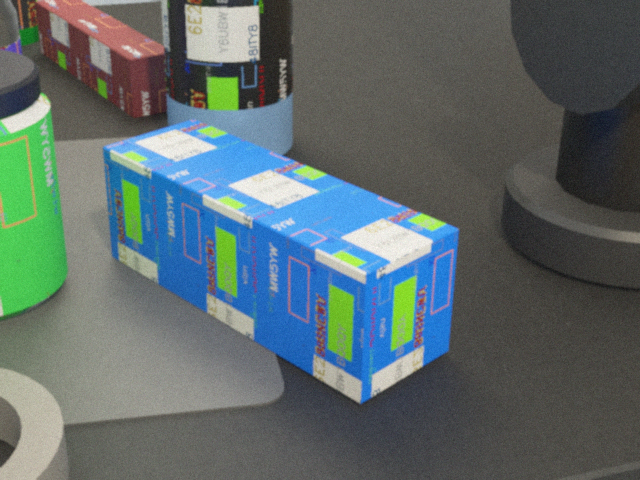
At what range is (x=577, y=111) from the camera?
0.55m

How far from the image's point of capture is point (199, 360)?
49.5 centimetres

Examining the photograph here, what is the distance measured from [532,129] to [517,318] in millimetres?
278

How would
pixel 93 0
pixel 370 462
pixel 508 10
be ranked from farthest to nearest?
pixel 93 0, pixel 508 10, pixel 370 462

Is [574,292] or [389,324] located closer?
[389,324]

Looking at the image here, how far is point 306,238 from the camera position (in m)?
0.46

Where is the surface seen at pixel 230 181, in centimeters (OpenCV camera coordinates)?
(-4.5, -2.9, 51.6)

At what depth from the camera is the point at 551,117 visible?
80.2 cm

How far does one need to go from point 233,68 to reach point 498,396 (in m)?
0.30

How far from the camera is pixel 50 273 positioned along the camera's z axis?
0.53m

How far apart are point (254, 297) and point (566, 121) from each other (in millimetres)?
215

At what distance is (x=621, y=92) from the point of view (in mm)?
516

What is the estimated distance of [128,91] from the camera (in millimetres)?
780

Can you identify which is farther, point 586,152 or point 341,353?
point 586,152

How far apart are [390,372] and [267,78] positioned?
27.8cm

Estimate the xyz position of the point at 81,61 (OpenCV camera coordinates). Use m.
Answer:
(-0.195, -0.146, 0.848)

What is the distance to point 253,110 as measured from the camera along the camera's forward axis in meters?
0.69
